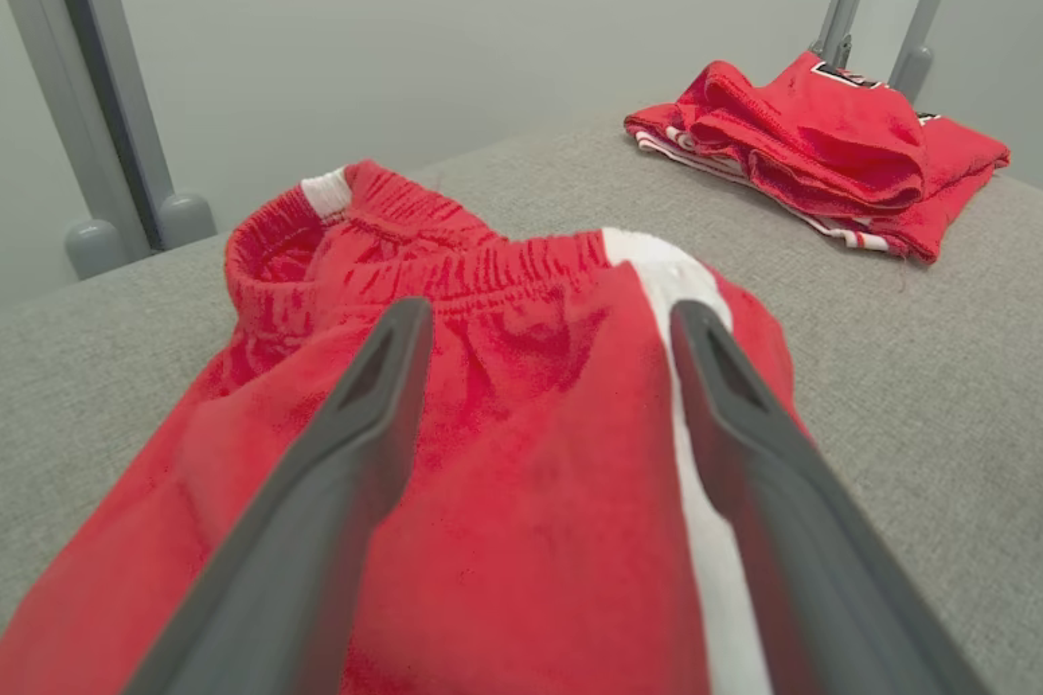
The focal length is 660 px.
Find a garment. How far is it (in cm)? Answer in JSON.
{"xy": [874, 167], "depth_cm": 32.5}
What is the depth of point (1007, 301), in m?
0.31
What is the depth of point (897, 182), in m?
0.32
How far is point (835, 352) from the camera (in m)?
0.26
